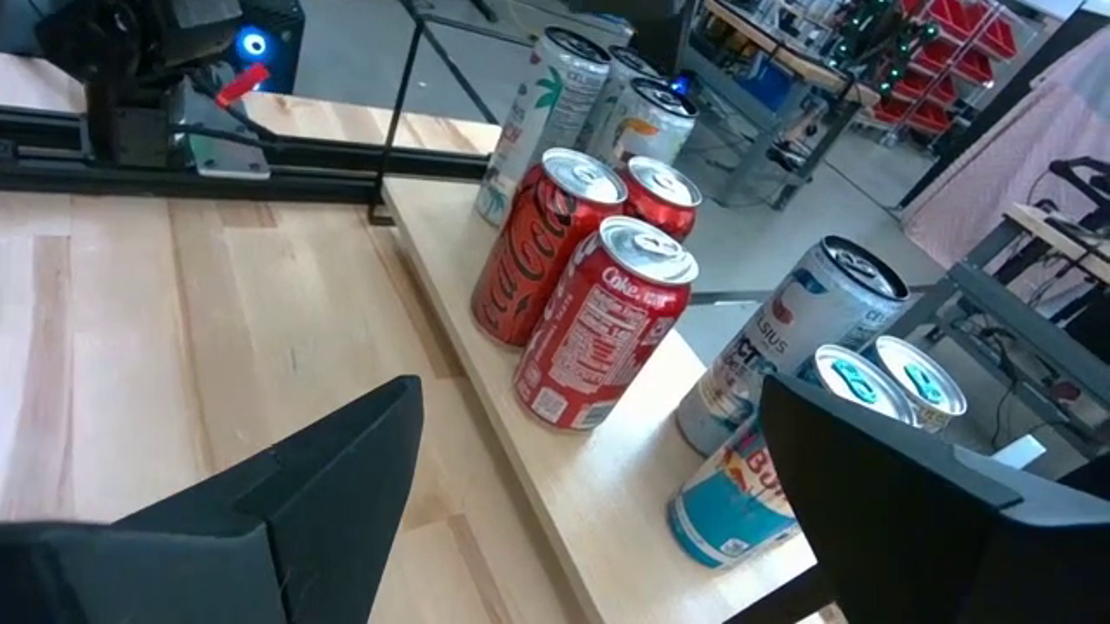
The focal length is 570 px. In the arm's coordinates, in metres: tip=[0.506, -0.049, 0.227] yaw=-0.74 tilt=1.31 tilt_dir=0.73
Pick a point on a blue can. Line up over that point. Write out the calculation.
Blue can: at (731, 513)
Spot straight below the gripper: below the picture
Offset right in the picture ≈ 0.139 m
Offset up in the picture ≈ 0.092 m
Picture right, in the arm's axes = (cos(yaw), sin(yaw)) = (cos(-0.74), sin(-0.74)) = (0.738, -0.674)
Picture up, in the arm's axes = (-sin(yaw), cos(yaw)) = (0.674, 0.738)
Move = offset right · picture right + offset up · picture up = 0.139 · (0.738, -0.674) + 0.092 · (0.674, 0.738) = (0.165, -0.026) m
Goal = tip + move = (0.506, -0.049) + (0.165, -0.026) = (0.671, -0.075) m
Distance to move = √(0.165² + (-0.026)²) = 0.167 m
Lined up before moving (within 0.02 m)? 0.167 ≥ 0.02, so no
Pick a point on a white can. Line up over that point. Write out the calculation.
White can: at (649, 123)
Spot straight below the gripper: below the picture
Offset right in the picture ≈ 0.074 m
Offset up in the picture ≈ 0.322 m
Picture right, in the arm's axes = (cos(yaw), sin(yaw)) = (cos(-0.74), sin(-0.74)) = (0.738, -0.674)
Picture up, in the arm's axes = (-sin(yaw), cos(yaw)) = (0.674, 0.738)
Move = offset right · picture right + offset up · picture up = 0.074 · (0.738, -0.674) + 0.322 · (0.674, 0.738) = (0.272, 0.188) m
Goal = tip + move = (0.506, -0.049) + (0.272, 0.188) = (0.778, 0.139) m
Distance to move = √(0.272² + 0.188²) = 0.331 m
Lined up before moving (within 0.02 m)? 0.331 ≥ 0.02, so no
